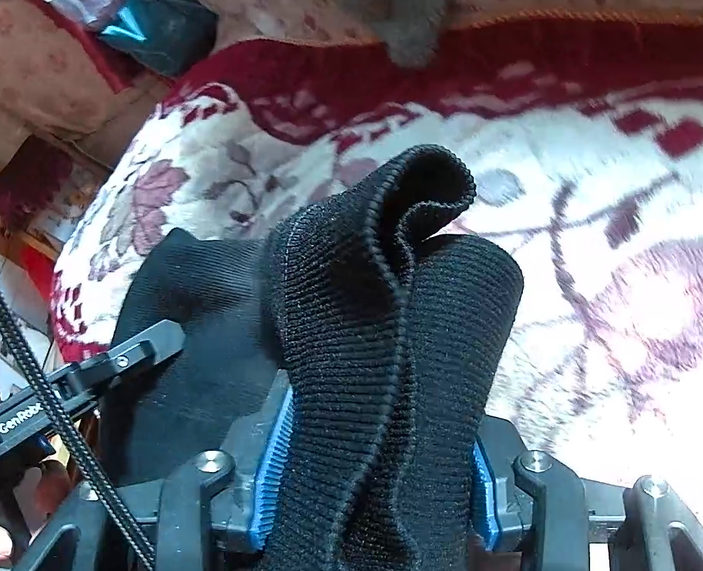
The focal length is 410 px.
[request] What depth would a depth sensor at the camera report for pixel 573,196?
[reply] 6.2 inches
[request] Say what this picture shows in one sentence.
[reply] A gripper with blue-lined jaws holds a folded piece of black ribbed fabric above a bed-like surface with a floral cover.
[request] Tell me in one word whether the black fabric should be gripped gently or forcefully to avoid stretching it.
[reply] Gently
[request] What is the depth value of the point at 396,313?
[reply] 3.1 inches
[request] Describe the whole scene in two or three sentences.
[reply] A black ribbed fabric item is pinched between two dark gripper jaws with blue pads, while part of another gripper and a black braided cord appear on the left. Beneath them is a plush white cover with a floral pattern and a dark red border. A grey fuzzy item is partly visible at the top edge, and a dark bag-like object sits in the upper left.
